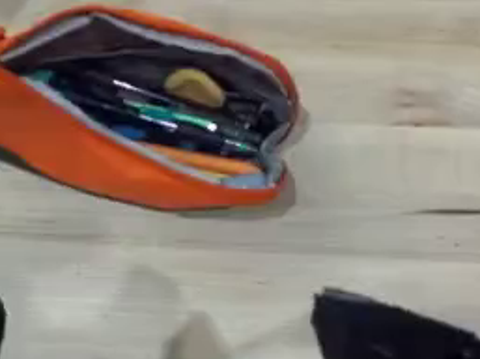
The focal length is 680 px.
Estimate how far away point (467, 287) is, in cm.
44.7
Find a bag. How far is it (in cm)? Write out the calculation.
Position in the image: (56, 137)
Opposite edges: (100, 195), (145, 14)
Apparent size = sqrt((145 - 100)**2 + (195 - 14)**2) = 187 px
Real size ~ 11.4 cm
Depth = focal length * real size / apparent size = 680 * 11.4 / 187 = 41.5 cm
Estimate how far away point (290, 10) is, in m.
0.483
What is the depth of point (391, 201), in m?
0.459
